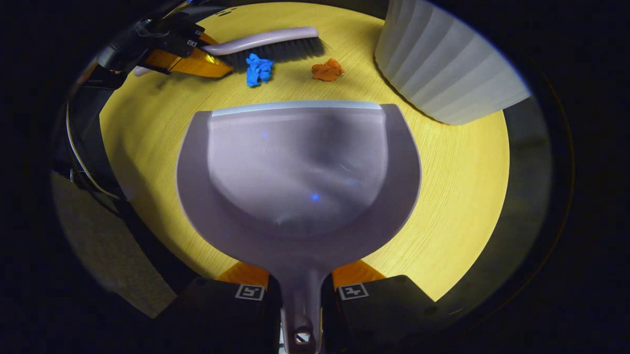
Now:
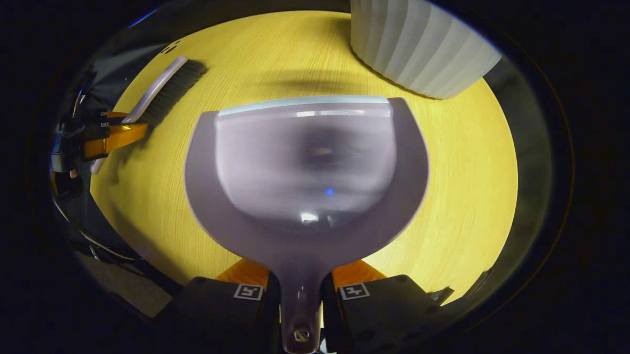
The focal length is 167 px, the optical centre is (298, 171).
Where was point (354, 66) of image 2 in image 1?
[368, 69]
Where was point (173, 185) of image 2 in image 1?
[173, 128]
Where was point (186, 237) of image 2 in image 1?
[164, 171]
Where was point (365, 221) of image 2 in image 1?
[300, 201]
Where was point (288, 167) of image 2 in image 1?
[259, 134]
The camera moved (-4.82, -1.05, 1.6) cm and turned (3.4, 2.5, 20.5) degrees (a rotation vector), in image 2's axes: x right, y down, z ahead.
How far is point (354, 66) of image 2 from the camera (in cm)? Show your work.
Match in image 1: (368, 69)
Lens distortion: too large to triangulate
Depth ≈ 17.2 cm
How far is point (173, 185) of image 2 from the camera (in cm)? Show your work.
Match in image 1: (173, 128)
Lens distortion: too large to triangulate
Depth ≈ 16.4 cm
